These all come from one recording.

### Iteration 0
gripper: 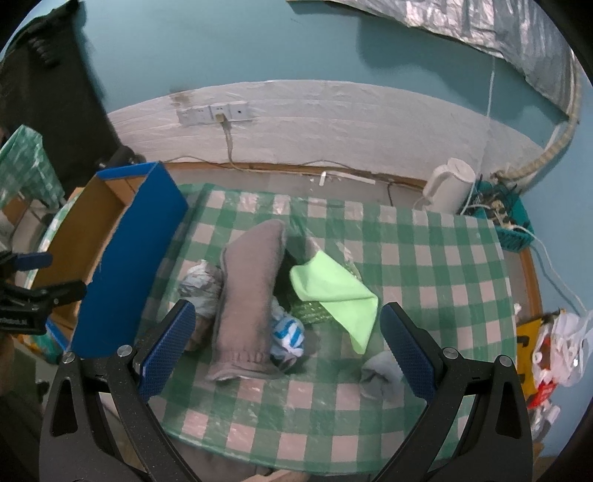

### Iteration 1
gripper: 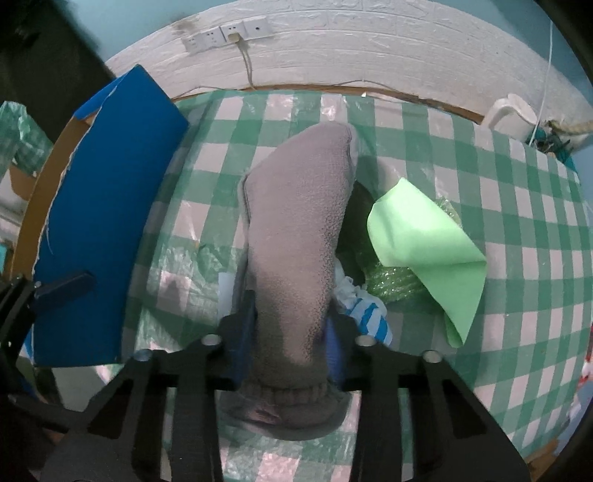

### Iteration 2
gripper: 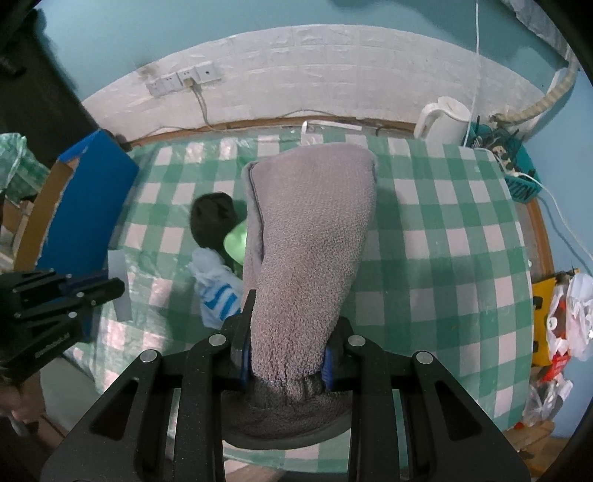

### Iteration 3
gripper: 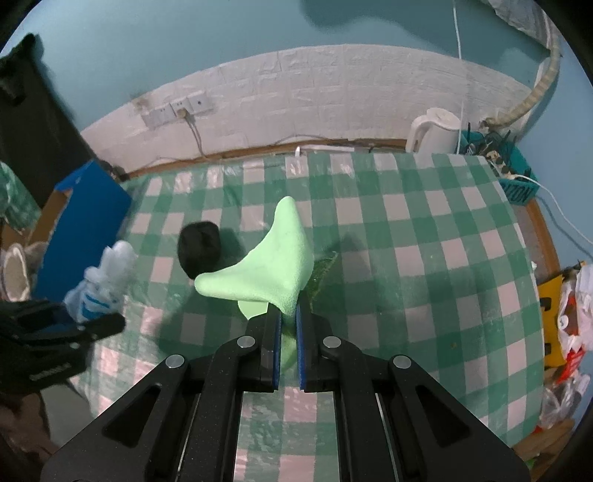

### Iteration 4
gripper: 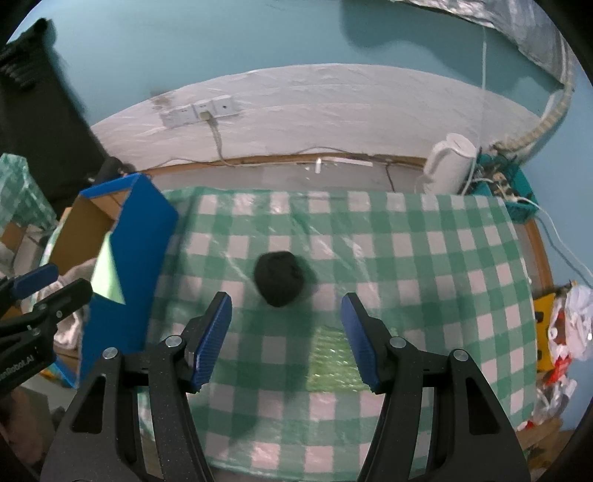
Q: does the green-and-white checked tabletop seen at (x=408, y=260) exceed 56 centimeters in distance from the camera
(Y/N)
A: N
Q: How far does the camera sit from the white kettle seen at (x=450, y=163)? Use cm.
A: Approximately 57.7 centimeters
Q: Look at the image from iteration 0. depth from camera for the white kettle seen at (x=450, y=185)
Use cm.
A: Approximately 61.2 centimeters
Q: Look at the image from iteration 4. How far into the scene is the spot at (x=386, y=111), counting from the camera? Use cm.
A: Approximately 65.5 centimeters
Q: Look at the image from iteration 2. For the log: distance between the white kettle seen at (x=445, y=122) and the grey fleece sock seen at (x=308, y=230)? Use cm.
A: Approximately 69.3 centimeters
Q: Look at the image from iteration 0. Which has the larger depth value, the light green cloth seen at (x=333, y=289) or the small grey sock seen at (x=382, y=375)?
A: The light green cloth
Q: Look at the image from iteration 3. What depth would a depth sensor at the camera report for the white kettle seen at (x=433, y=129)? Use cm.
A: Approximately 50.8 centimeters
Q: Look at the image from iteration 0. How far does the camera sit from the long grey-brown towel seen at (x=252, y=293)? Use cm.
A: Approximately 23.3 centimeters
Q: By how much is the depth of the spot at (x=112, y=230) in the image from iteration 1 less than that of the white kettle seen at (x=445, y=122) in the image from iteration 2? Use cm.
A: 31.7 centimeters
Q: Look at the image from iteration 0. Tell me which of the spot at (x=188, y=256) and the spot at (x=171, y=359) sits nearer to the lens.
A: The spot at (x=171, y=359)
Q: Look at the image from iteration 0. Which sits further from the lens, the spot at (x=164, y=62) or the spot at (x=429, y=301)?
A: The spot at (x=164, y=62)
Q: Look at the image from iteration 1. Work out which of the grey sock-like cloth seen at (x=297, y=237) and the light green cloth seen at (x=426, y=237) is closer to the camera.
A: The grey sock-like cloth
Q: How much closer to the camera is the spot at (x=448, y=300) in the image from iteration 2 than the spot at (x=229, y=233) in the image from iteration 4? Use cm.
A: 13.4 centimeters
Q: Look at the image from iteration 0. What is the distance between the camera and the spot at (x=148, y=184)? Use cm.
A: Approximately 28.7 centimeters
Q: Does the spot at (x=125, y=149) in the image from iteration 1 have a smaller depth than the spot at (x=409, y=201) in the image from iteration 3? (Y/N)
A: Y
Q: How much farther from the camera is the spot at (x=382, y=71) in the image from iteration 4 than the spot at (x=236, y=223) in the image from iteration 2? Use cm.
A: 28.6 centimeters
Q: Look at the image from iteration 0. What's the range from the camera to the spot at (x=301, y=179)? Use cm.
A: Approximately 94.6 centimeters
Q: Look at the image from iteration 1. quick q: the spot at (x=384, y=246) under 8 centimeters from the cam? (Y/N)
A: N
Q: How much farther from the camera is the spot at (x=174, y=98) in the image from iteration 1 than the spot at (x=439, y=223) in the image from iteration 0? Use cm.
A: 52.4 centimeters
